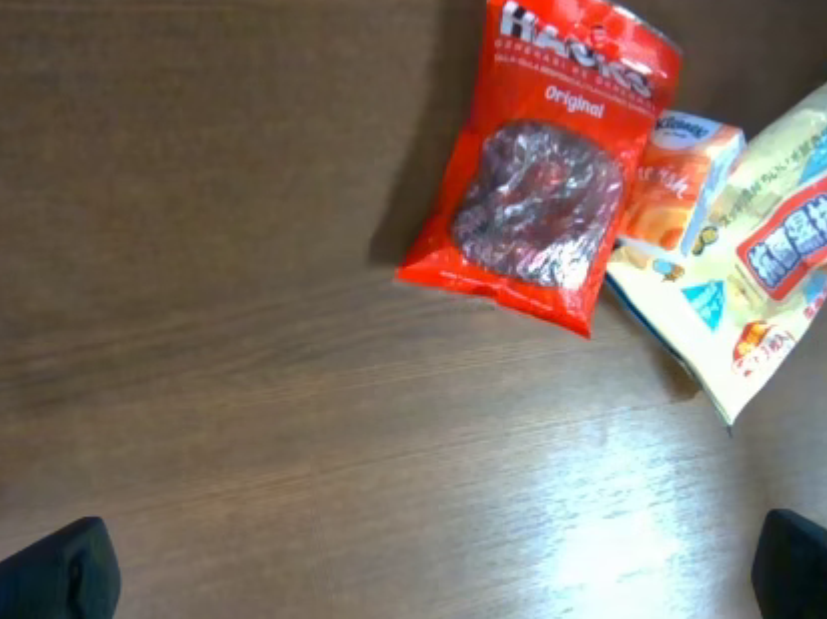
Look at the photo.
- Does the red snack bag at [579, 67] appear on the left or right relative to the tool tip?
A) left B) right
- B)
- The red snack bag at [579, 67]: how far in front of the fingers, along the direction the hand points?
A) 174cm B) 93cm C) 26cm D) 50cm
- C)
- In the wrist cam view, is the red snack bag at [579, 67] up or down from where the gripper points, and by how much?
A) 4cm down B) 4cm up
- B)
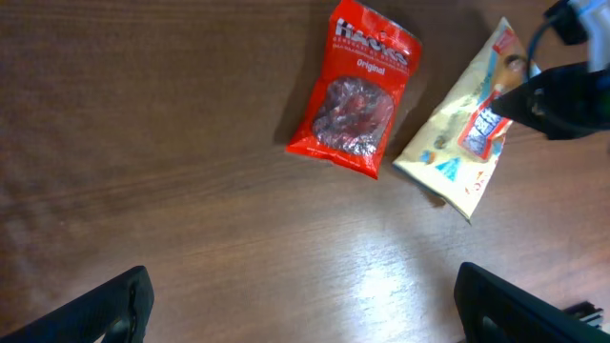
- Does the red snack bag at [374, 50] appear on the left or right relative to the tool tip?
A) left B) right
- B)
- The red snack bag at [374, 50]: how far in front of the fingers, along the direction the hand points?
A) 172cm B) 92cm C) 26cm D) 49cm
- C)
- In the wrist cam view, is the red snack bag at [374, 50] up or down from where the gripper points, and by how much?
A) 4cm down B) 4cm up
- B)
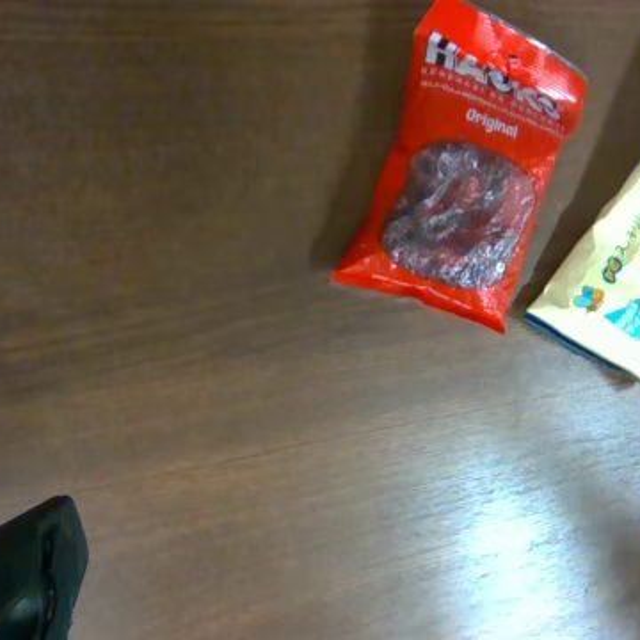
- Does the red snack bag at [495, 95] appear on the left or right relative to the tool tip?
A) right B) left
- A)
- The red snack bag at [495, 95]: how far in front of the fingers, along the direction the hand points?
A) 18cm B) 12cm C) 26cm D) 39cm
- C)
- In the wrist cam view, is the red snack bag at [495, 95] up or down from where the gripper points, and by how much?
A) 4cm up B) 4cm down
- A)
